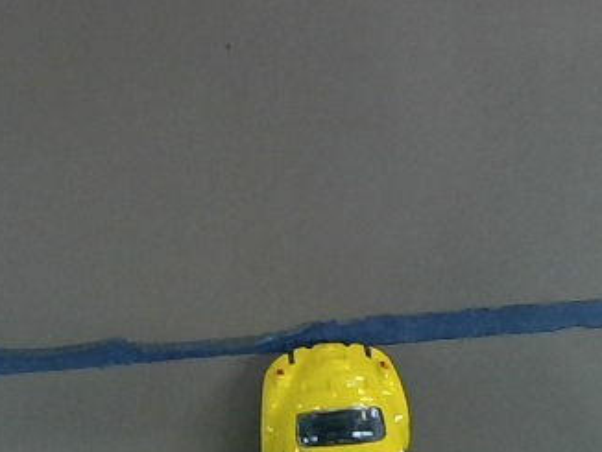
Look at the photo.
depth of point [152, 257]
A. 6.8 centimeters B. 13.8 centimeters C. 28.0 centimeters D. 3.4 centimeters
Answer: C
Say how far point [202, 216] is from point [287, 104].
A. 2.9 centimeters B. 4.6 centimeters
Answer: B
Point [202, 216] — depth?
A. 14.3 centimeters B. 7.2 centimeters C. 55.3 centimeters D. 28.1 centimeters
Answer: D
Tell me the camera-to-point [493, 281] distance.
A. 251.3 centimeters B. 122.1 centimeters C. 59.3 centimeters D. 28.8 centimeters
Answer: D
